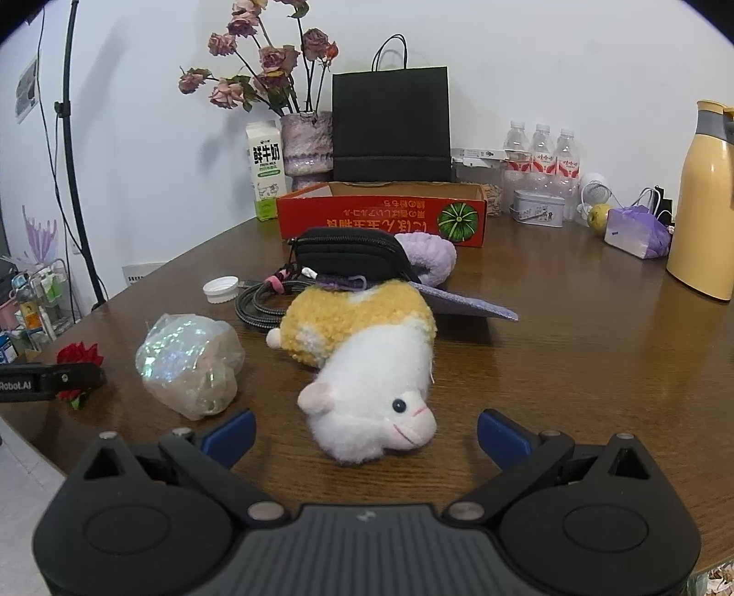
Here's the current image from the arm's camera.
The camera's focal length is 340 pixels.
For the black pouch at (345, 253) and the white cap at (223, 288) to be equally far from the camera by moving only the white cap at (223, 288), should the white cap at (223, 288) go toward the camera or away from the camera? toward the camera
After swapping the positions of the plush toy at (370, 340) and the white cap at (223, 288) in an editor, which side of the plush toy is the white cap at (223, 288) on, left or right? right
In a horizontally mirrored copy of this shot, the white cap at (223, 288) sits on which side of the plush toy, right or left? right
If something moved straight from the lens to each object at the same pace, which trip, to the black pouch or the white cap at (223, 288), would be quicker? the black pouch
For the shiny crinkled bag at (189, 359) to be deleted by the crop, which half of the frame should be trimmed off, right or left? left
